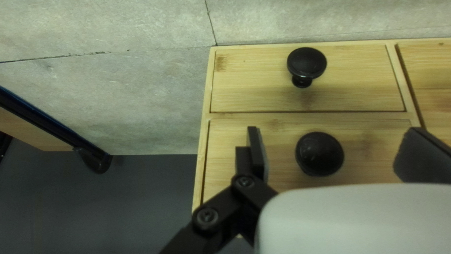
Query: Is the round black knob at pixel (306, 60) small enough across to fit a 0.54 inches opening? (Y/N)
Result: N
Query: Guess how far the drawer at pixel (356, 85) is from the lens. Round it.
Result: The depth is 8 inches.
Query: What's the 3D distance the round black knob at pixel (306, 60) to the drawer at pixel (356, 85)? Round it.
Result: Close to 2 inches.
